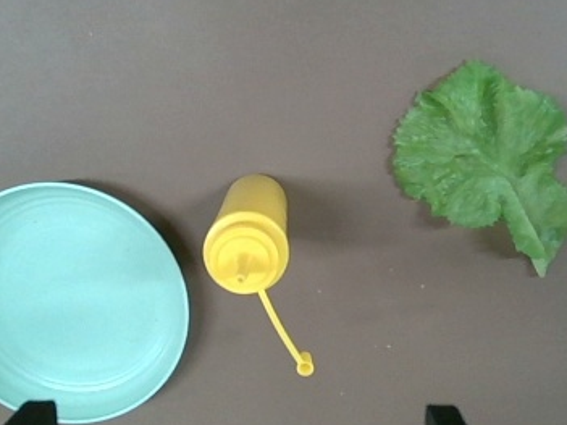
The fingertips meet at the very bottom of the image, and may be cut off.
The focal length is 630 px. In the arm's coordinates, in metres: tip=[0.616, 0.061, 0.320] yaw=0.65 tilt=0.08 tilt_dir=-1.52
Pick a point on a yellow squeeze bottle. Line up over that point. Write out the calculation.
Yellow squeeze bottle: pixel (246, 241)
Going straight down, the gripper lands at: (280, 239)
Gap right in the image ≈ -0.017 m
Gap up in the image ≈ 0.003 m
Image right, in the arm's axes = (cos(yaw), sin(yaw)) = (cos(0.65), sin(0.65)) = (0.796, 0.605)
Image up, in the arm's axes = (-sin(yaw), cos(yaw)) = (-0.605, 0.796)
Move = gap right × image right + gap up × image up = -0.017 × (0.796, 0.605) + 0.003 × (-0.605, 0.796) = (-0.015, -0.008) m
Target = tip + move = (0.616, 0.061) + (-0.015, -0.008) = (0.601, 0.053) m
Distance to move = √((-0.015)² + (-0.008)²) = 0.017 m
Lined up to begin with (within 0.02 m)? 0.017 < 0.02, so yes
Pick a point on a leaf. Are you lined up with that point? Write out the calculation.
Leaf: pixel (480, 141)
Going straight down, the gripper lands at: (280, 239)
Gap right in the image ≈ 0.143 m
Gap up in the image ≈ 0.041 m
Image right, in the arm's axes = (cos(yaw), sin(yaw)) = (cos(0.65), sin(0.65)) = (0.796, 0.605)
Image up, in the arm's axes = (-sin(yaw), cos(yaw)) = (-0.605, 0.796)
Move = gap right × image right + gap up × image up = 0.143 × (0.796, 0.605) + 0.041 × (-0.605, 0.796) = (0.089, 0.119) m
Target = tip + move = (0.616, 0.061) + (0.089, 0.119) = (0.705, 0.180) m
Distance to move = √(0.089² + 0.119²) = 0.149 m
Lined up (within 0.02 m)? 0.149 ≥ 0.02, so no
